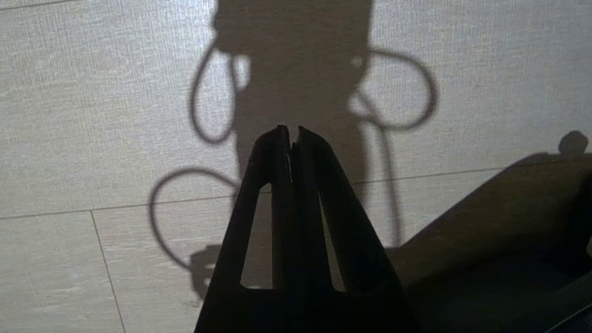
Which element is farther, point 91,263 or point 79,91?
point 91,263

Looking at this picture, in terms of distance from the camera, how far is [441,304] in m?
0.473

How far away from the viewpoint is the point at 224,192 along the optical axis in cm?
46.8

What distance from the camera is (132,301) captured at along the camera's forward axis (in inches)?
20.13

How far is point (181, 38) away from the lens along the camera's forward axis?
1.346ft

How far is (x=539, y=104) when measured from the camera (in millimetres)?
458

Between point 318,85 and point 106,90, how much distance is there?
189 millimetres

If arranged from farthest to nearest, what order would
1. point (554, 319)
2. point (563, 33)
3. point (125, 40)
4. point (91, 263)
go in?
point (91, 263) > point (563, 33) > point (125, 40) > point (554, 319)

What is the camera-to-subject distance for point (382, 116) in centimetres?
45.1

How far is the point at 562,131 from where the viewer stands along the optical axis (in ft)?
1.540

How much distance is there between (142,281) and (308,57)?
286mm

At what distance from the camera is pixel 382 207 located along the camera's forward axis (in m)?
0.486

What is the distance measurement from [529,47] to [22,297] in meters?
0.554

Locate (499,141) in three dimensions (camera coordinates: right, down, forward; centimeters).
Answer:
(18.5, -2.3, 46.9)

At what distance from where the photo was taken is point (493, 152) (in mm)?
473

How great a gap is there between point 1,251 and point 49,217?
0.071 metres

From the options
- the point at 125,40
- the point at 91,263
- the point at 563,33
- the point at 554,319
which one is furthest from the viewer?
the point at 91,263

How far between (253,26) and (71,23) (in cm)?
15.5

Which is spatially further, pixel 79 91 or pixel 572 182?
pixel 572 182

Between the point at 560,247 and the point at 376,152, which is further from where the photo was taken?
the point at 560,247

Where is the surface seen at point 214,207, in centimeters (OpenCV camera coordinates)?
(-8.0, 4.0, 47.4)

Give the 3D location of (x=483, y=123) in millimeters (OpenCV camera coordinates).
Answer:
(168, -39, 461)

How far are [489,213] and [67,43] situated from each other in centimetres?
42.3
